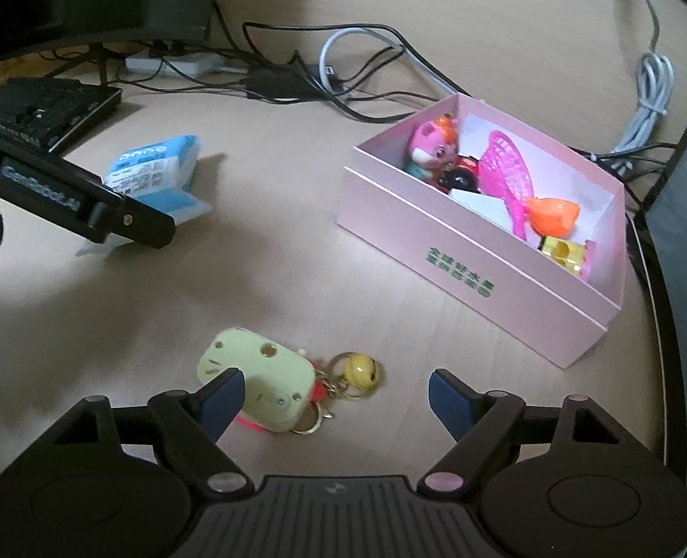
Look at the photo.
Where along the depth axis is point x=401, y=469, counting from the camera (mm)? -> 174 mm.
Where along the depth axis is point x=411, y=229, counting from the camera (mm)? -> 240 mm.
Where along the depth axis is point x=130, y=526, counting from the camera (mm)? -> 39 mm.
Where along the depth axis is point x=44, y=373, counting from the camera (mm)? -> 173 mm.
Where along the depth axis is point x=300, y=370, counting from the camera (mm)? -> 174 mm.
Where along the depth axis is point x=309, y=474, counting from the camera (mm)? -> 167 mm.
